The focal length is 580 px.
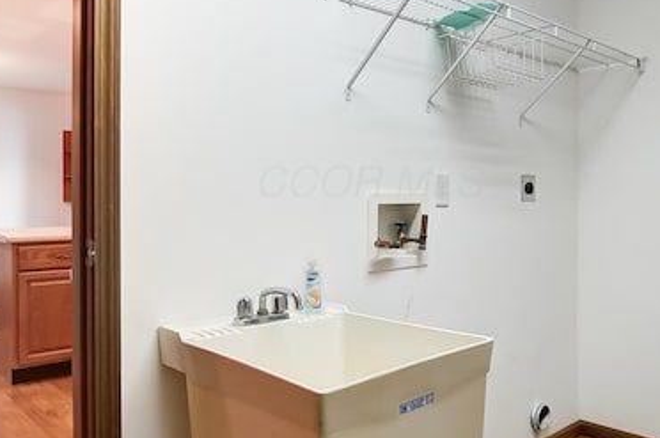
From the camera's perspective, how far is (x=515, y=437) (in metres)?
2.38

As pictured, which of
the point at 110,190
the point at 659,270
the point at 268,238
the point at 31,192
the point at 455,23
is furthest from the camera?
the point at 31,192

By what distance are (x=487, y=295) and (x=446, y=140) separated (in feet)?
2.09

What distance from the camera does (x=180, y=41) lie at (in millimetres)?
1402

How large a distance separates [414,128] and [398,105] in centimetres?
11

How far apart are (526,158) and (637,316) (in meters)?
0.88

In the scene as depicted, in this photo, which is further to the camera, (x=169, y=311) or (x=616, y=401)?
(x=616, y=401)

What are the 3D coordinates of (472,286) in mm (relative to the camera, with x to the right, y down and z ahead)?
(548, 254, 2209)

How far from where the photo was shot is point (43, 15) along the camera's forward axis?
4097mm

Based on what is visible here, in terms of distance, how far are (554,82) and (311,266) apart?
1.41 m

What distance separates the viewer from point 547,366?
8.40 ft

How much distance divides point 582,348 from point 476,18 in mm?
1690

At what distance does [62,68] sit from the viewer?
19.2 ft

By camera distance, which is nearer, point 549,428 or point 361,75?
point 361,75

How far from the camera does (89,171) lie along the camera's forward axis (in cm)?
134

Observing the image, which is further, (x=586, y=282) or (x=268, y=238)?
(x=586, y=282)

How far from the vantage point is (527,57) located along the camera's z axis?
7.83 ft

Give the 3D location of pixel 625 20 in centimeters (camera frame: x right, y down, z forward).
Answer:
(135, -90, 251)

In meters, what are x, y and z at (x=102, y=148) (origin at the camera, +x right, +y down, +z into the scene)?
(-0.49, -0.16, 1.30)

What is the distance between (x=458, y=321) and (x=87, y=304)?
1.30 m

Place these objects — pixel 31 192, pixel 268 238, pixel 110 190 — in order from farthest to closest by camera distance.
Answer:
pixel 31 192 > pixel 268 238 > pixel 110 190

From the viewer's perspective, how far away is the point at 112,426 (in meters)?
1.34

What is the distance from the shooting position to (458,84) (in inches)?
82.9
